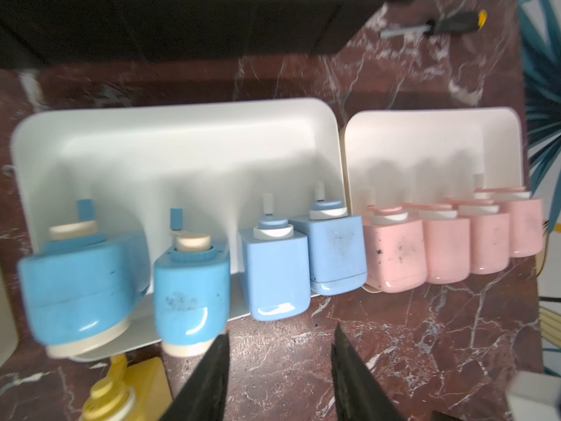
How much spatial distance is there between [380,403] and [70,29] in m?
0.27

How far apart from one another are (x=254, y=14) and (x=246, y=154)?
0.378ft

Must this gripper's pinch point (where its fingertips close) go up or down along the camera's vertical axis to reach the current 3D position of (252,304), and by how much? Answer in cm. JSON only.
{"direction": "down", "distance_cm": 2.0}

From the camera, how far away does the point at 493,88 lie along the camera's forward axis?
0.36m

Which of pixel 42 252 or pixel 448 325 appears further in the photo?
pixel 448 325

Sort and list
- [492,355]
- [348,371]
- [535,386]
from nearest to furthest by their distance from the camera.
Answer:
1. [348,371]
2. [535,386]
3. [492,355]

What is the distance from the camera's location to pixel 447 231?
24.0 cm

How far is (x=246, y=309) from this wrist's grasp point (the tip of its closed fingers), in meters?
0.14

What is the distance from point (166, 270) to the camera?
16.3cm

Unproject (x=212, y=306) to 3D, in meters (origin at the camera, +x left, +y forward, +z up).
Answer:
(0.049, 0.171, -0.065)

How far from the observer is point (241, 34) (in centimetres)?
20.9

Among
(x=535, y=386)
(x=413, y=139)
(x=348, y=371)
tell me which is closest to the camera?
(x=348, y=371)

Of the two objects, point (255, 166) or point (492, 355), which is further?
point (492, 355)

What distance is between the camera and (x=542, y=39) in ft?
1.31

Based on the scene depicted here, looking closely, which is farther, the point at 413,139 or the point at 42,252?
the point at 413,139

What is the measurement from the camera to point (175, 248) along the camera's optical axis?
0.18 m

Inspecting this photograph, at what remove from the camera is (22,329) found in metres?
0.21

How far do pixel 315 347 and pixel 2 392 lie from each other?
0.992ft

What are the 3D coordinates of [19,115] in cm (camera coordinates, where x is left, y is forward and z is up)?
(23.0, 20.6, 7.8)

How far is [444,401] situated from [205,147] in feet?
1.56

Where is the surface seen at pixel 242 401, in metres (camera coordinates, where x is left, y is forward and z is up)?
(0.043, 0.269, -0.204)

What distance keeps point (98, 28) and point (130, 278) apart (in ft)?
0.58

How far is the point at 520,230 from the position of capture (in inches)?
10.61

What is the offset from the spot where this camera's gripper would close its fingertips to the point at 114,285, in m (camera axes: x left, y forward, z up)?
(0.116, 0.068, 0.001)

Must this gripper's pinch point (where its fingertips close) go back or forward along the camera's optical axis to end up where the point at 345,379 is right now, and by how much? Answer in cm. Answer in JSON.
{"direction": "back", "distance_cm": 2.0}

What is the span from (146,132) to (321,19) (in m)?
0.19

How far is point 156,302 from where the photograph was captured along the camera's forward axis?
6.65 inches
